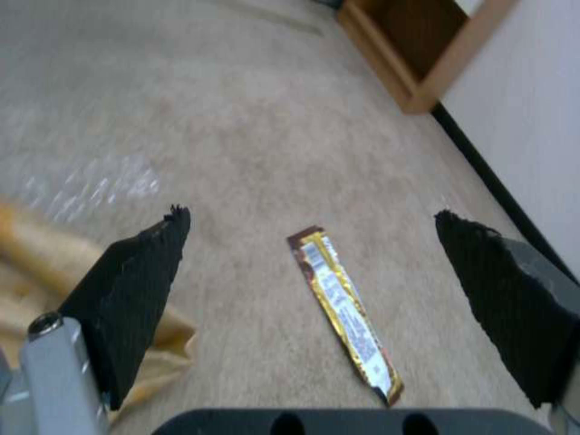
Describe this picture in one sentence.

A robot gripper with two black fingers is open above a beige carpet, where a bar in a brown, gold and white package lies near a white wall or panel.

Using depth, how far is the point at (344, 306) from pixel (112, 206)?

About 11.8 inches

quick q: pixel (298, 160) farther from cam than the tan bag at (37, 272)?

Yep

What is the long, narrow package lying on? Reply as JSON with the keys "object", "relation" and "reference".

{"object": "long narrow package", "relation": "on", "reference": "carpet"}

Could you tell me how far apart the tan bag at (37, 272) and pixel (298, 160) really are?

About 15.9 inches

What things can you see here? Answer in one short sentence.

I can see a long wrapped bar, a crumpled tan bag or sheet, some clear plastic, a wooden piece of furniture, and gripper fingers.

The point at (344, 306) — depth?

About 16.1 inches

